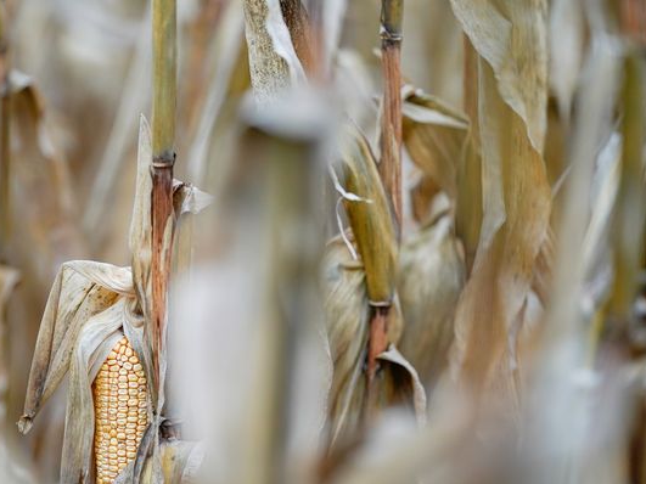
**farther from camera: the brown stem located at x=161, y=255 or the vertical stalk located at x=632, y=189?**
Of the brown stem located at x=161, y=255 and the vertical stalk located at x=632, y=189, the one sitting further away is the vertical stalk.

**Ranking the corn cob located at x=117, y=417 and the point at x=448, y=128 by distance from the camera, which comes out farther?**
Seen from the camera, of the corn cob located at x=117, y=417 and the point at x=448, y=128 the further one is the point at x=448, y=128.

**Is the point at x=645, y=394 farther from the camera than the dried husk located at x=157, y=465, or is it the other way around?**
Between the point at x=645, y=394 and the dried husk located at x=157, y=465, the greater distance from the camera belongs to the point at x=645, y=394.

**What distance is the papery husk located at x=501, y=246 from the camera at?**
The papery husk located at x=501, y=246 has a depth from the camera of 5.2 ft.

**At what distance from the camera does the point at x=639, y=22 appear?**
From the viewpoint of this photo, the point at x=639, y=22 is 5.5 ft away.

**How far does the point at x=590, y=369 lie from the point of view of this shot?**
Looking through the camera, the point at x=590, y=369 is about 5.4 ft away.

